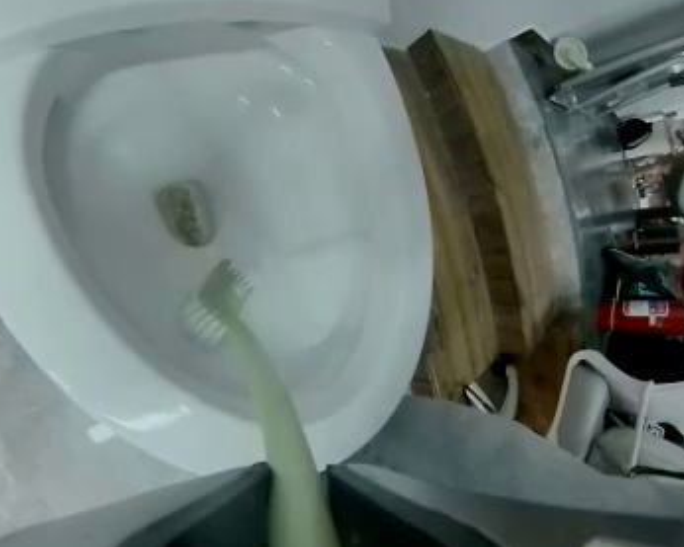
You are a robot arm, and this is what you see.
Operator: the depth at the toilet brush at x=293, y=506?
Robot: about 8.8 centimeters
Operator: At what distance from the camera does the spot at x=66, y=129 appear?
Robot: about 19.4 centimeters
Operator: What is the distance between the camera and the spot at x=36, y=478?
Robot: about 28.3 centimeters
